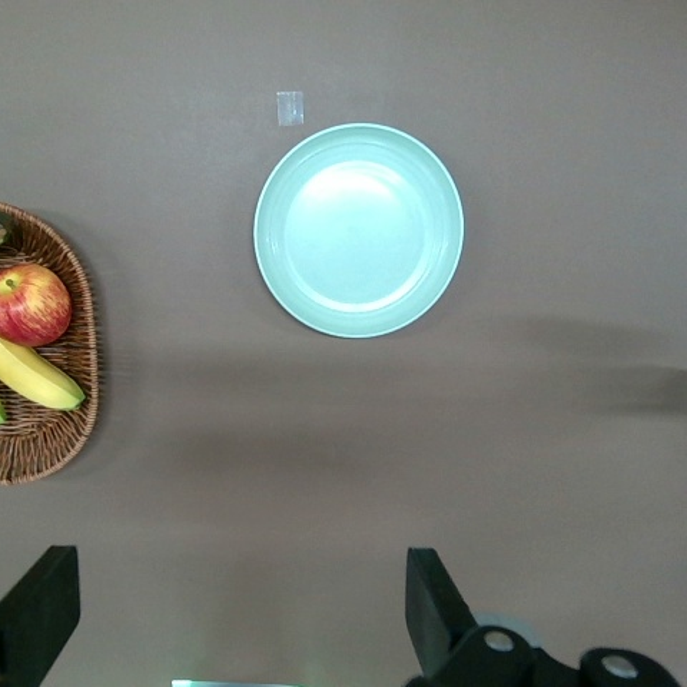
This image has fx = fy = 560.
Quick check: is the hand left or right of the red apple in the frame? right
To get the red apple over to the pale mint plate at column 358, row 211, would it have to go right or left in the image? right
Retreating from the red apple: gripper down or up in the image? down
